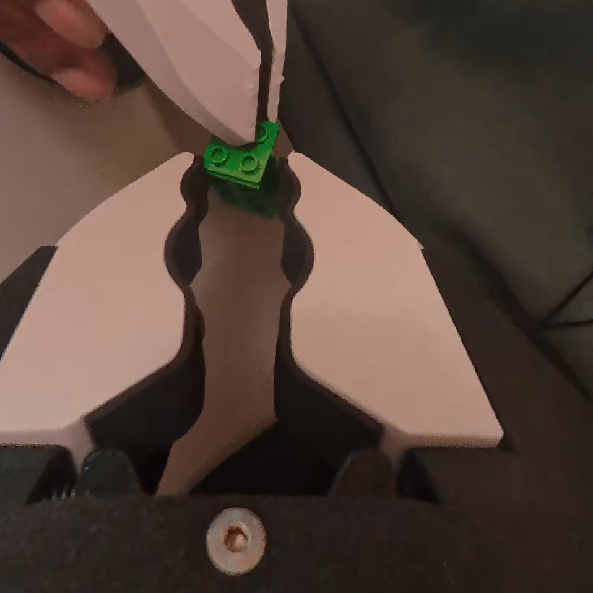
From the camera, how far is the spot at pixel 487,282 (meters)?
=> Approx. 0.244 meters.
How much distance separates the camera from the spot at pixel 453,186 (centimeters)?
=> Approx. 23.1 centimeters.
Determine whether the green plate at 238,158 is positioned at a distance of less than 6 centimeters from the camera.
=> No.
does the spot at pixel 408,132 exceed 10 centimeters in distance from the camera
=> Yes.
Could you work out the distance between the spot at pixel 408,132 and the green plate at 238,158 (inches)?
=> Approx. 5.6 inches.
